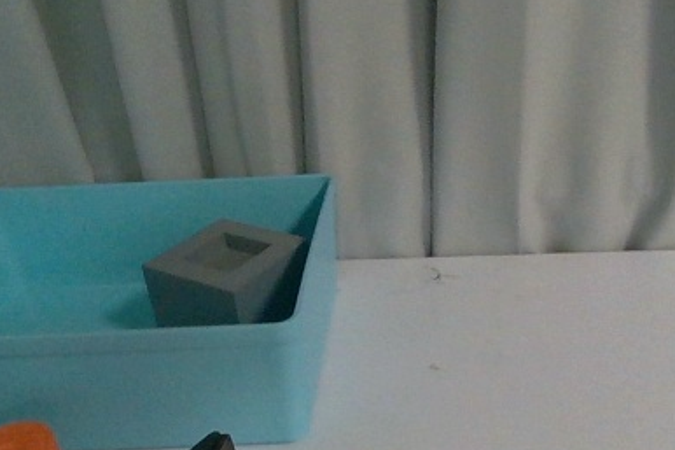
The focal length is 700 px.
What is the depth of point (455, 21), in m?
0.55
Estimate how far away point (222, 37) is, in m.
0.57
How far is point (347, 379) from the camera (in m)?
0.53
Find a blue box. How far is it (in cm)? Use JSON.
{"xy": [13, 312], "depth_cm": 62.2}
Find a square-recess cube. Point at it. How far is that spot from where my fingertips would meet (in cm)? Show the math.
Where the fingertips would meet: at (486, 438), depth ≈ 10.0 cm
Square-recess cube: at (226, 274), depth ≈ 50.2 cm
Forward = object depth - fingertip depth = 50.2 - 10.0 = 40.2 cm
Right of the fingertips ≈ -15.6 cm
Down from the fingertips ≈ -2.8 cm
Distance = √(forward² + right² + down²) = √(40.2² + (-15.6)² + (-2.8)²) = 43.2 cm
